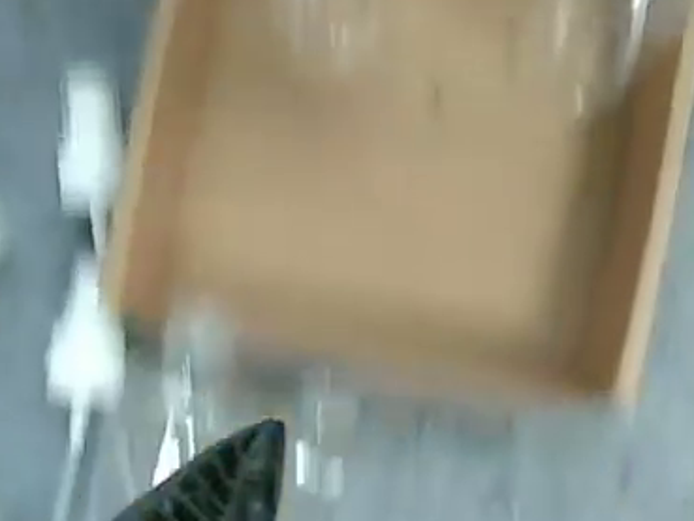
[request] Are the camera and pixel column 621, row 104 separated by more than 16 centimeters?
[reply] Yes
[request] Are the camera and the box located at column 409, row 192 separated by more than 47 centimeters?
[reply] No
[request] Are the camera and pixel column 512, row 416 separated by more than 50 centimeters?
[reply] No
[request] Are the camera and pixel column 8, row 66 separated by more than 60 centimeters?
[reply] No
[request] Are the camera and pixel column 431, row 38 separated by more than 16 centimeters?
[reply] Yes
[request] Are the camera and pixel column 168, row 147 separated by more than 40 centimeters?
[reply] No
